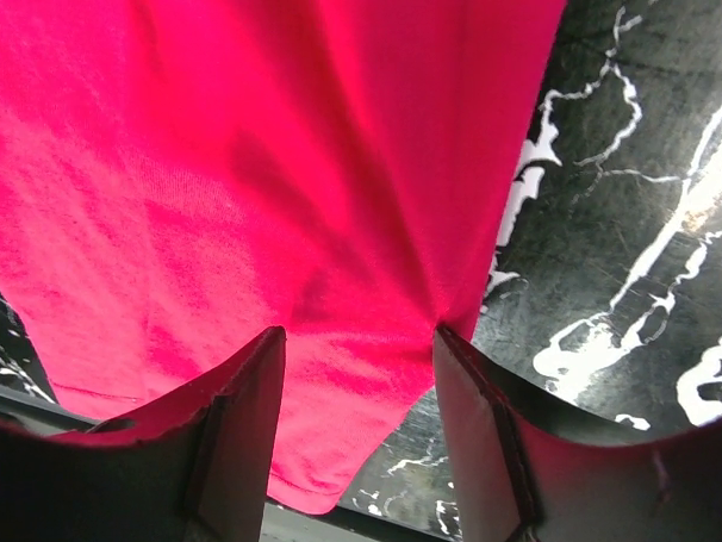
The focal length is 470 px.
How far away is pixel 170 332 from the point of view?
7.29 inches

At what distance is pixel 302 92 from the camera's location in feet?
0.349

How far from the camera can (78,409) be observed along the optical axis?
24.9 centimetres

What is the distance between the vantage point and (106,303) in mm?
187

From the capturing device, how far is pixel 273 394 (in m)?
0.130

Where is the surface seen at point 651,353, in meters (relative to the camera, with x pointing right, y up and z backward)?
(0.082, -0.023, -0.130)

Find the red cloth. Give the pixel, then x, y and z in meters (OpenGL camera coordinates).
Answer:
(216, 164), at (-0.039, 0.028, -0.126)

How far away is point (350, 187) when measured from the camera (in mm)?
120

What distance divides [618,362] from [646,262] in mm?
39

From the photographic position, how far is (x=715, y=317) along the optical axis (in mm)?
116

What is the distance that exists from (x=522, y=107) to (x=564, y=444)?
0.222ft

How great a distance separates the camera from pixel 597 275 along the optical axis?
11.9 cm

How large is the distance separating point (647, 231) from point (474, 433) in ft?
0.201

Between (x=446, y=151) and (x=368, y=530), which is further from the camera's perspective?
(x=368, y=530)

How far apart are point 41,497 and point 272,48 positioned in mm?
91

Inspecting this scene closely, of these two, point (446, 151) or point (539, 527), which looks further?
point (446, 151)

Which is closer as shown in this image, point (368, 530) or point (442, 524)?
point (442, 524)

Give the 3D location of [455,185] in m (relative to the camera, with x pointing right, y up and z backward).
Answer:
(0.022, 0.020, -0.110)
